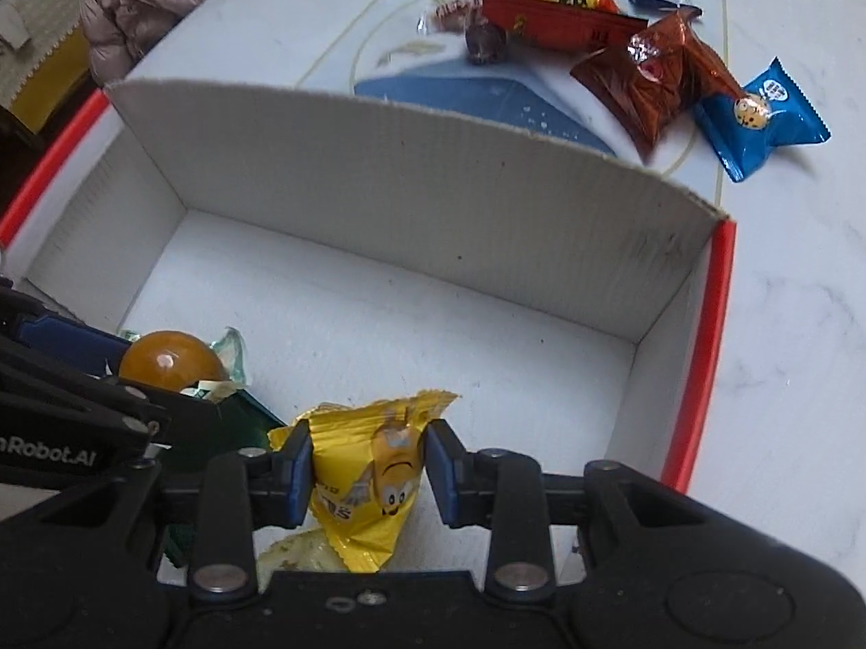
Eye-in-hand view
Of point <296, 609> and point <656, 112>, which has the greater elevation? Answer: Of point <296, 609> and point <656, 112>, point <296, 609> is higher.
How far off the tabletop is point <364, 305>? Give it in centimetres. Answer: Measured up from the tabletop, point <364, 305> is at 0.0 centimeters.
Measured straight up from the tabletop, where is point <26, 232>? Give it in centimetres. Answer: Point <26, 232> is 9.8 centimeters above the tabletop.
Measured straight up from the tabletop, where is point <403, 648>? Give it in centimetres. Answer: Relative to the tabletop, the height of point <403, 648> is 17.5 centimeters.
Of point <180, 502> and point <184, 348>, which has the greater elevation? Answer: Of point <180, 502> and point <184, 348>, point <180, 502> is higher.
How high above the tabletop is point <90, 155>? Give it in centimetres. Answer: Relative to the tabletop, the height of point <90, 155> is 9.2 centimeters.
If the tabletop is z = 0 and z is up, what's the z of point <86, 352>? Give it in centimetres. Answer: Measured up from the tabletop, point <86, 352> is at 8.3 centimeters.
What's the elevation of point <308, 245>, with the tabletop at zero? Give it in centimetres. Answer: Measured up from the tabletop, point <308, 245> is at 0.0 centimeters.
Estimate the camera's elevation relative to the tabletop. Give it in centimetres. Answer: The camera is 23.1 centimeters above the tabletop.
